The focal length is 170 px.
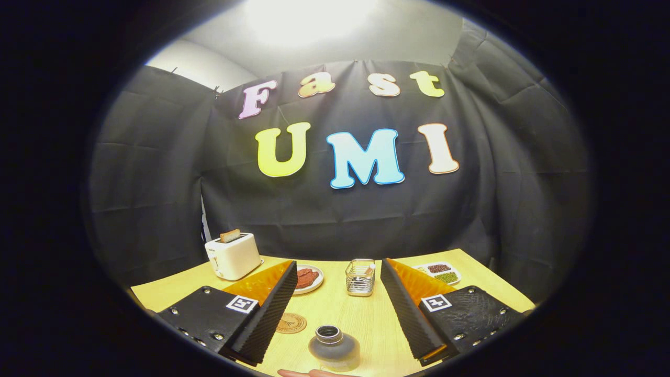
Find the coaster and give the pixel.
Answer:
(291, 323)

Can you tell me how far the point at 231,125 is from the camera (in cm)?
91.6

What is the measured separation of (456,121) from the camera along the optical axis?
2.288 ft

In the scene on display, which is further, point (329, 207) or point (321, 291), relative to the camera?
point (329, 207)

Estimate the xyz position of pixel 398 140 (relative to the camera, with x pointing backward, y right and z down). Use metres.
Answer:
(-0.759, 0.286, -0.308)

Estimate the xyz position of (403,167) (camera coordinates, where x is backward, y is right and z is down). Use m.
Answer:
(-0.751, 0.299, -0.147)

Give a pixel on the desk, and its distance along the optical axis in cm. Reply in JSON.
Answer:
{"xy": [366, 319], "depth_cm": 27.1}

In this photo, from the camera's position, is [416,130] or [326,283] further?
[416,130]

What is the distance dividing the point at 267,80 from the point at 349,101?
71.0cm

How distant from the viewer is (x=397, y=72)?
2.528 feet

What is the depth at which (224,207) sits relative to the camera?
35.29 inches

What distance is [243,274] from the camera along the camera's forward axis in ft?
1.66

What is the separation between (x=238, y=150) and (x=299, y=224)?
2.115ft

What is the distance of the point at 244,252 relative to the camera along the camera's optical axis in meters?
0.56

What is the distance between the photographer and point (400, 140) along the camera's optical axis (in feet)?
2.49

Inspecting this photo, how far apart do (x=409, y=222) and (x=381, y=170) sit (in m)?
0.30

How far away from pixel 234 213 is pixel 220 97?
1.18 meters

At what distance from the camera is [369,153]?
2.546ft
